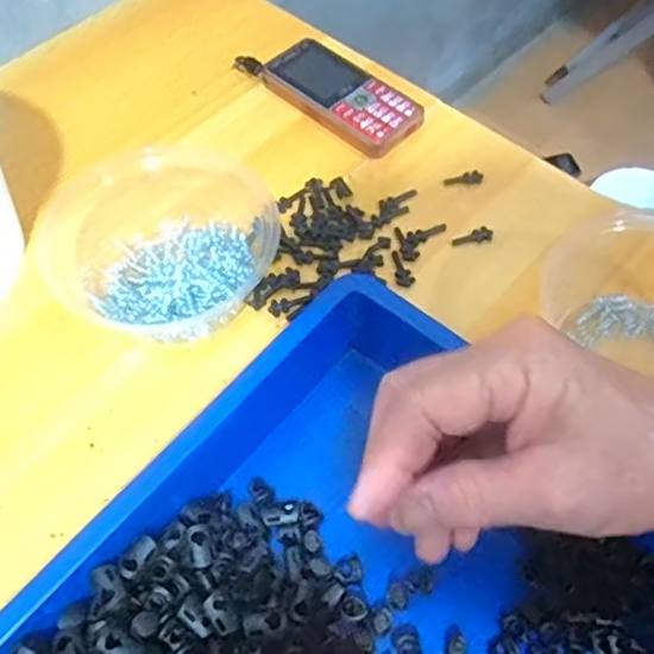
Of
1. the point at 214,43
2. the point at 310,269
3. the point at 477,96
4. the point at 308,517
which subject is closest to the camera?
the point at 308,517

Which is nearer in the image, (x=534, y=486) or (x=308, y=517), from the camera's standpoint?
(x=534, y=486)

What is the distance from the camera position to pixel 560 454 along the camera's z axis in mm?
221

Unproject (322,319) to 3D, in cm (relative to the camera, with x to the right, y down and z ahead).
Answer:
(-0.2, -0.4, 37.0)

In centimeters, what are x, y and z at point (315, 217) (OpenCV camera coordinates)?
(-0.8, -7.7, 46.6)

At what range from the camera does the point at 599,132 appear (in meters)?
1.268

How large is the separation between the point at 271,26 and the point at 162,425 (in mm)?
369

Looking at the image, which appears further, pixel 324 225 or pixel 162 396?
pixel 324 225

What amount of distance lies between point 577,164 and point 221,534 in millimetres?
1086

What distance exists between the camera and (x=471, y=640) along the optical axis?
32.5 cm

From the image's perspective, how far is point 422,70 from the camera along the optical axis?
3.646 feet

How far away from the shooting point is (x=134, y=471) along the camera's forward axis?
37.3 cm

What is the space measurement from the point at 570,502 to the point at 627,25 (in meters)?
1.452

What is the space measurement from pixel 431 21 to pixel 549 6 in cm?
40.9

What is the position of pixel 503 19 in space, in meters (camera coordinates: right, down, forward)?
(0.322, -0.561, 1.210)

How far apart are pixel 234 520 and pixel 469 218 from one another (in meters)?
0.260

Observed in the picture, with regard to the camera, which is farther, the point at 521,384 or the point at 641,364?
the point at 641,364

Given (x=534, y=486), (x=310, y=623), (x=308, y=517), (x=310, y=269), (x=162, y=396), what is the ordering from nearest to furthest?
(x=534, y=486), (x=310, y=623), (x=308, y=517), (x=162, y=396), (x=310, y=269)

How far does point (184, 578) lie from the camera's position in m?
0.316

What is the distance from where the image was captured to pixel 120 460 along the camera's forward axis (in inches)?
14.82

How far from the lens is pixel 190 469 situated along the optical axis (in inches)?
14.05

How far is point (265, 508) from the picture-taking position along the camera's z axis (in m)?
0.350

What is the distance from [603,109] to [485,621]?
1199mm
